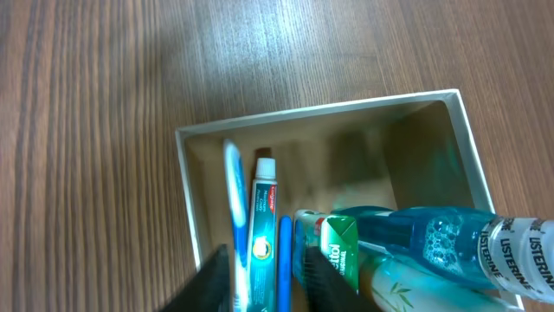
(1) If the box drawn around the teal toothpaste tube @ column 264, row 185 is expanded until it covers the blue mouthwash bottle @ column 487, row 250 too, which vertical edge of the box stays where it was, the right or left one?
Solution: left
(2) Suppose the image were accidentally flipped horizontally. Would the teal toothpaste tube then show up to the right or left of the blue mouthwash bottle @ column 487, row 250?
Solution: right
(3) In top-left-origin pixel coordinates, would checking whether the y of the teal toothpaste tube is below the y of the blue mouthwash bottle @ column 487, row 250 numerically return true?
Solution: yes
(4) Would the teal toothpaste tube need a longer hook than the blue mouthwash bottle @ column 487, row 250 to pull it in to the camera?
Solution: yes
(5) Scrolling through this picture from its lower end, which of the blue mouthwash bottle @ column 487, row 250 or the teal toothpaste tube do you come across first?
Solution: the blue mouthwash bottle
